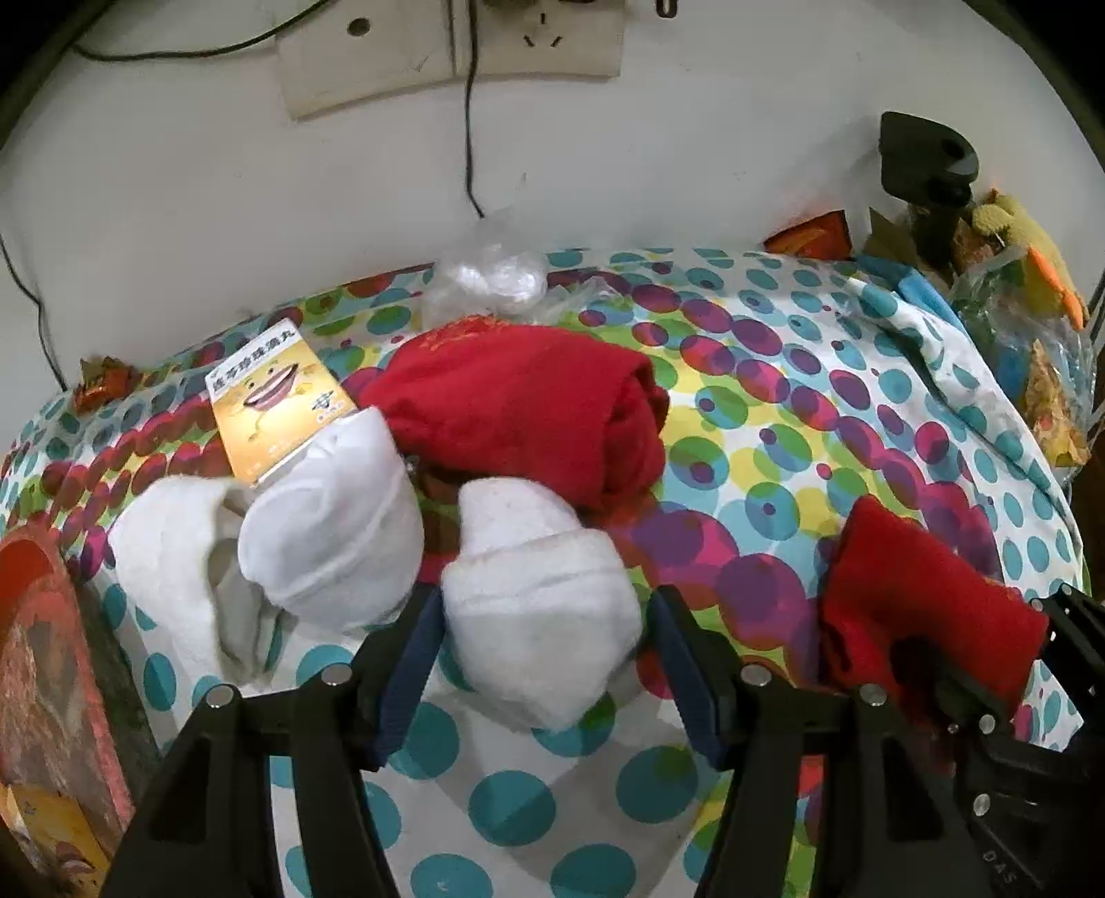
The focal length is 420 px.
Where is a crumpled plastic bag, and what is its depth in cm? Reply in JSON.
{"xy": [491, 277], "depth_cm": 17.2}
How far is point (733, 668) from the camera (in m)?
0.076
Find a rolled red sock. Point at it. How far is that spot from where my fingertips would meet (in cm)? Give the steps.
Where the fingertips would meet: at (545, 586), depth ~ 13.1 cm
Rolled red sock: at (525, 415), depth ~ 10.9 cm
Forward = object depth - fingertip depth = 10.9 - 13.1 = -2.2 cm
Right of the fingertips ~ -0.5 cm
Down from the fingertips ~ -5.1 cm
Total distance = sqrt(forward**2 + right**2 + down**2) = sqrt((-2.2)**2 + (-0.5)**2 + (-5.1)**2) = 5.6 cm
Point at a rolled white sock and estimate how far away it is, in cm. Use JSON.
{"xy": [539, 602], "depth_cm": 9.6}
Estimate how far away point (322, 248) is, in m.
0.199
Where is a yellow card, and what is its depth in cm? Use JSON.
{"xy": [277, 408], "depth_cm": 13.3}
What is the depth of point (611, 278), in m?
0.223
